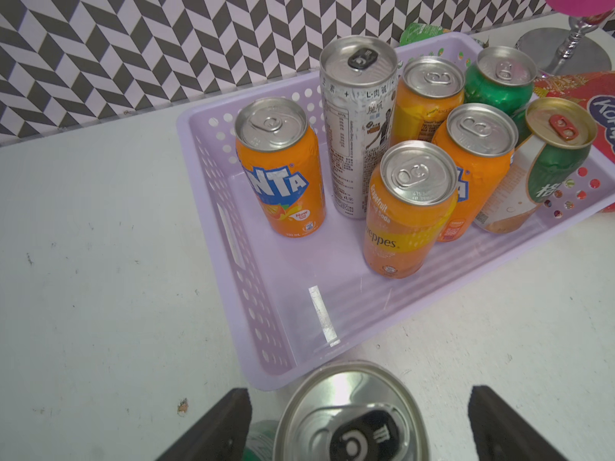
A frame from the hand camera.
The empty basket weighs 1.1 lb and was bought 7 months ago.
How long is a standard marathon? A standard marathon is about 42.2 kilometres long.
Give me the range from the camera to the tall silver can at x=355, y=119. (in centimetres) ~19.1 centimeters.
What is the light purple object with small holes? It is a plastic basket.
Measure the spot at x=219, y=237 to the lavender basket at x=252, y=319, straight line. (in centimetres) ~6.3 centimeters.
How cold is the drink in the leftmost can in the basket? Can't tell from a photo.
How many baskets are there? There is one basket.
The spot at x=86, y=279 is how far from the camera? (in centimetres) ~30.1 centimeters.
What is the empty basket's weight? 1.1 lb
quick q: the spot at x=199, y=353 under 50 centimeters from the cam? Yes.
